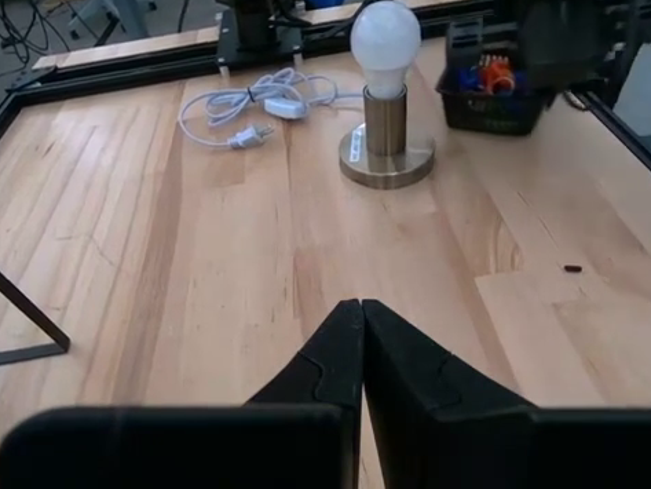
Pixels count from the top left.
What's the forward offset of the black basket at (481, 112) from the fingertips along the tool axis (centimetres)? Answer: 38.0
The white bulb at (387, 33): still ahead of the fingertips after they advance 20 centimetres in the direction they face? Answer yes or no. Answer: Yes
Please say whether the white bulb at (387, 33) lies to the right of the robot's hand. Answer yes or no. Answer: Yes
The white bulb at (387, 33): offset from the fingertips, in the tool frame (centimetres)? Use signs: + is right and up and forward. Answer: 4.3, 9.4, 30.4
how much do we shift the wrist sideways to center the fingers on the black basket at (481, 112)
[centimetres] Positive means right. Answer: 15.2
